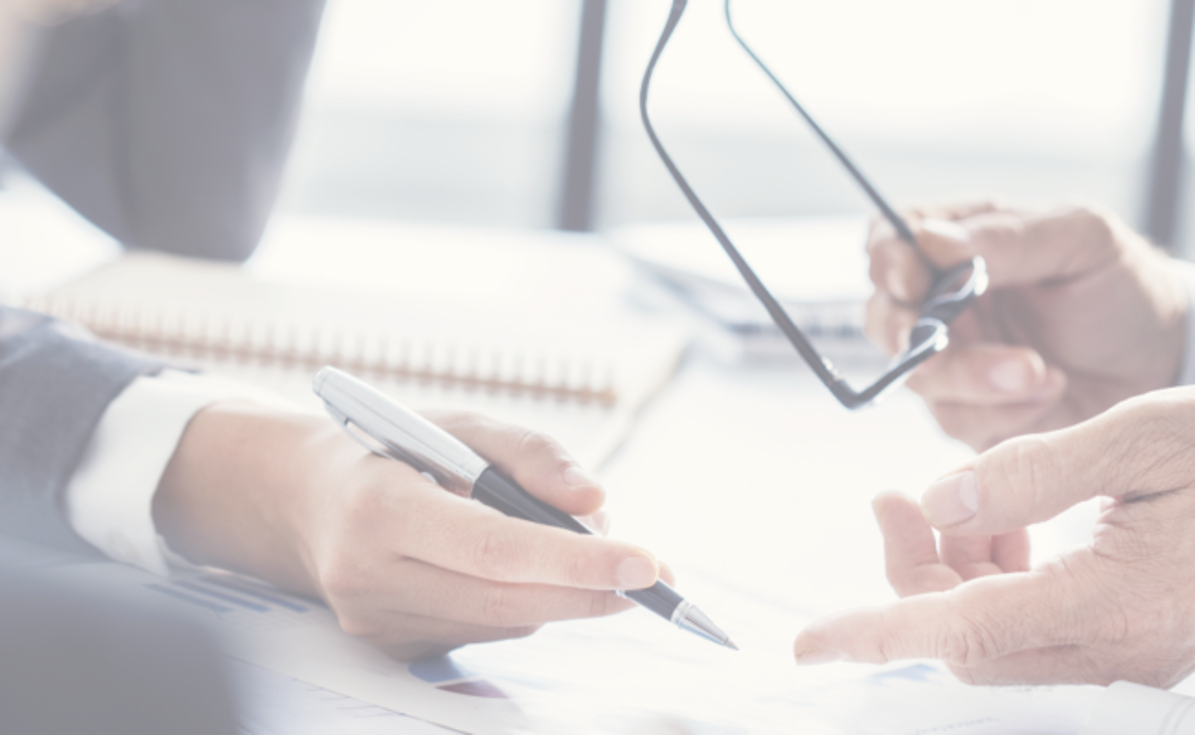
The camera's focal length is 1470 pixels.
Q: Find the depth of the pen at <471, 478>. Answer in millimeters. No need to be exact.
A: ~349 millimeters
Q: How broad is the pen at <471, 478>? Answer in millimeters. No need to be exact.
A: ~10 millimeters
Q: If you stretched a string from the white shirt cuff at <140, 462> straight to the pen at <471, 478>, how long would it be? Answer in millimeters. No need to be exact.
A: ~106 millimeters
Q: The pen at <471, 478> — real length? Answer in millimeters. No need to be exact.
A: ~119 millimeters
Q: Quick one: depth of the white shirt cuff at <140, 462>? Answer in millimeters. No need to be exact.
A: ~399 millimeters
